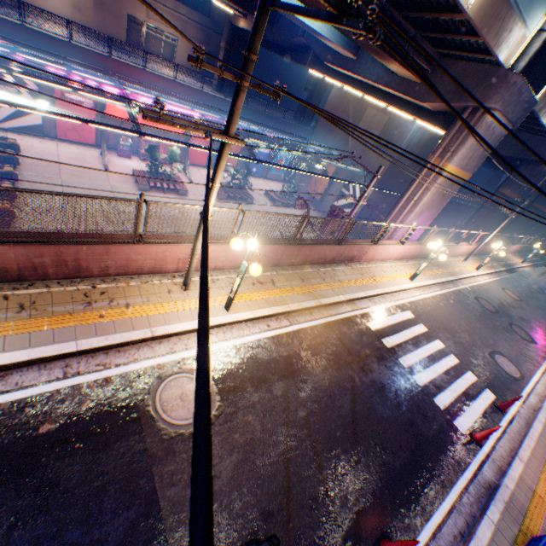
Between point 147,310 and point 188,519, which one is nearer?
point 188,519

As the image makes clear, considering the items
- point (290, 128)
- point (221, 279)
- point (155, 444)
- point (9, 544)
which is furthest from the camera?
point (290, 128)

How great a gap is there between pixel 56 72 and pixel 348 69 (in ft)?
69.2

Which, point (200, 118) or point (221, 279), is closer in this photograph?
point (221, 279)

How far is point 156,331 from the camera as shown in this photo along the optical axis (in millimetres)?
6234

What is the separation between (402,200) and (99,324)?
54.3 ft

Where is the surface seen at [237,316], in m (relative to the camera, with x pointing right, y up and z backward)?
(-0.98, -1.19, -7.55)

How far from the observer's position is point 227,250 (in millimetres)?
8234

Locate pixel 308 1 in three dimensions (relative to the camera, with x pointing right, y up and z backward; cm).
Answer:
(138, 1059, -1064)

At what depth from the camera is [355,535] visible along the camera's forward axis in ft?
16.2

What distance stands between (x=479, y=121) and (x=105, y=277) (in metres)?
17.5

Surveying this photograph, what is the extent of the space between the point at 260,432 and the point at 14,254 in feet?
20.0

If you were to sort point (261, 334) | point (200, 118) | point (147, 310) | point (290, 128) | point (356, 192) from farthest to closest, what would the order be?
point (290, 128) → point (356, 192) → point (200, 118) → point (261, 334) → point (147, 310)

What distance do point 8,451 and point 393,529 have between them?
676 centimetres

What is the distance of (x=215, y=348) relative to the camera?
6746mm

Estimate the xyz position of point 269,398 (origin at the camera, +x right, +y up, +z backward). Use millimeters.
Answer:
(-88, -2899, -6289)

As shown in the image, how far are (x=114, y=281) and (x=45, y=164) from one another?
776 inches

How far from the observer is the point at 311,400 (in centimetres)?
669

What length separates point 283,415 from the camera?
613cm

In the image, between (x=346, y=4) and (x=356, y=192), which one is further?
(x=356, y=192)

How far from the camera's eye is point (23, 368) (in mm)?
4879

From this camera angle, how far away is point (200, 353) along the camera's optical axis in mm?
763

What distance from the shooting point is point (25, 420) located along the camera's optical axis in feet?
14.4
